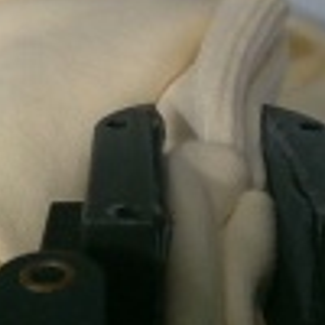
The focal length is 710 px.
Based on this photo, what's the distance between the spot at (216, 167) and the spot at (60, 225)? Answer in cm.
About 2.3 cm, straight-line.
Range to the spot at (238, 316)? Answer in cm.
Looks like 8.6 cm.
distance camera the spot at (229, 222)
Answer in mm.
Close to 93 mm.
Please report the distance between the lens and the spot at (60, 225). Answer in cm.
8.7 cm.
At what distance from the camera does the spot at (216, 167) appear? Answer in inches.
About 3.8 in from the camera.
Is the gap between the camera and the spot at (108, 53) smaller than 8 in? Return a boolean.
True
